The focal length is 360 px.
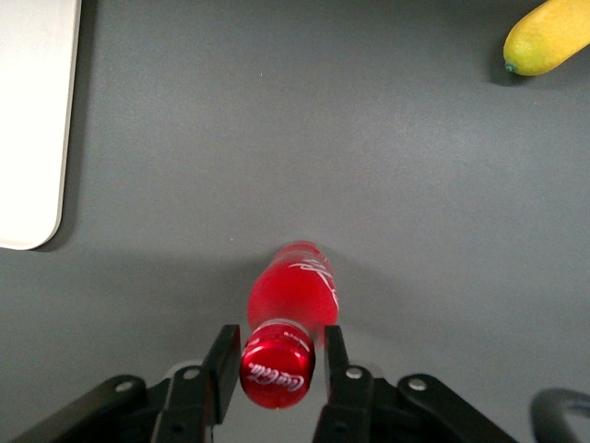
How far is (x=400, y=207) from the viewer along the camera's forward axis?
301mm

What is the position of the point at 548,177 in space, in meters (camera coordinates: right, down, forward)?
(0.208, -0.037, 0.295)

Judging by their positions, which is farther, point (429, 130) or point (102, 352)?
point (102, 352)

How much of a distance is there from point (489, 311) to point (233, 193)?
0.243 meters

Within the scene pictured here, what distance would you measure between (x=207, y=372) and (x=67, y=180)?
0.275 m

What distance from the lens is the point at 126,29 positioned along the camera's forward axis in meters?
0.298

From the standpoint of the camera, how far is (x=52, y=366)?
0.322 meters

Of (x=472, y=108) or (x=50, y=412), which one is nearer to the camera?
(x=472, y=108)

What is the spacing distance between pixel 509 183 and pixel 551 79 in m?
0.090

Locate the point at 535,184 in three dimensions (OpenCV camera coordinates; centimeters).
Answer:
(19.8, -3.2, 29.5)

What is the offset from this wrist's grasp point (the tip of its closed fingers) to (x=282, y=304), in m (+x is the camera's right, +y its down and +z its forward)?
(0.002, -0.016, 0.008)

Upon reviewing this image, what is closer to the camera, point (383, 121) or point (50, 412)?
point (383, 121)

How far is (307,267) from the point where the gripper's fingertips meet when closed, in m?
0.053

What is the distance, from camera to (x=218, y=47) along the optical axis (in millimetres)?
297

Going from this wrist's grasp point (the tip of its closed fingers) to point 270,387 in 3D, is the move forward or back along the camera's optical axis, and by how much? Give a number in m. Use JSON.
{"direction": "back", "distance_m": 0.032}

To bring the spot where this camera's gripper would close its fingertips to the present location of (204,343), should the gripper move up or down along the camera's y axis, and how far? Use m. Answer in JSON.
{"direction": "down", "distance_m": 0.055}

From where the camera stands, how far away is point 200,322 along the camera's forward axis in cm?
31.4

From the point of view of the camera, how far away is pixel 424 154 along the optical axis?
29.7 cm

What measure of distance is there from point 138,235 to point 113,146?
0.080 meters

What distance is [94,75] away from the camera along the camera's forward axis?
0.991 feet

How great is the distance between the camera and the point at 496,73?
11.42 inches

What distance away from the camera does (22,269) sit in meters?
0.317

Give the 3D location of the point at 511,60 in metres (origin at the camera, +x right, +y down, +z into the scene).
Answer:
(0.162, -0.123, 0.269)

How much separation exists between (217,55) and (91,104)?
0.117 meters

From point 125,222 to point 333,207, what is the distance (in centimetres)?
18.2
